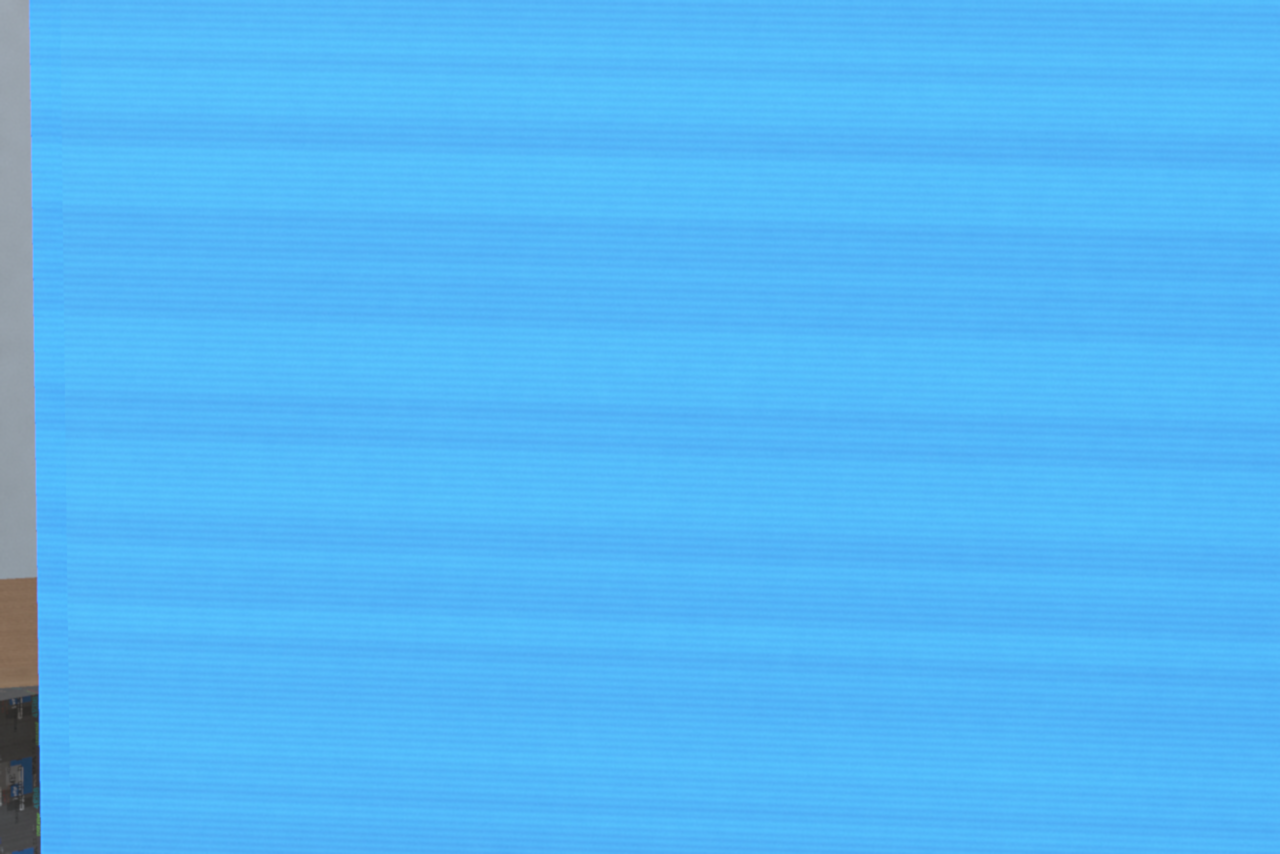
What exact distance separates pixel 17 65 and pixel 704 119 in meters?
4.080

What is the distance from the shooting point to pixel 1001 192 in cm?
19.8

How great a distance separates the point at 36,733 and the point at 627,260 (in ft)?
5.873

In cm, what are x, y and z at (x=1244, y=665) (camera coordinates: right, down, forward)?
(4.6, 1.8, 20.2)

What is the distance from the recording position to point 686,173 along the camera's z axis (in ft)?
0.655

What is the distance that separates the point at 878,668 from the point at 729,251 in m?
0.034

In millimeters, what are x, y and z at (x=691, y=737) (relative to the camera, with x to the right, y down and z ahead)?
(4, 24, 206)

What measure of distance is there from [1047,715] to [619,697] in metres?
0.033

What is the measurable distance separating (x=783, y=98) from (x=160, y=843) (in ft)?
0.249

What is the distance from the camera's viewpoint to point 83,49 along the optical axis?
201mm

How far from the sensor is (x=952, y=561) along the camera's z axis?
202 mm

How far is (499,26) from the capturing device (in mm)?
199

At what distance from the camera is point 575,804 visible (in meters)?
0.207

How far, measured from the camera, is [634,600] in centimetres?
20.4

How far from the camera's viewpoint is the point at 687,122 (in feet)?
0.653

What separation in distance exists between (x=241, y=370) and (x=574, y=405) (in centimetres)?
2.6

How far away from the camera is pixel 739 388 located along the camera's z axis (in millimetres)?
202

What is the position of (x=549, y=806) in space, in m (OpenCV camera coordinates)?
(-0.007, 0.030, 0.207)
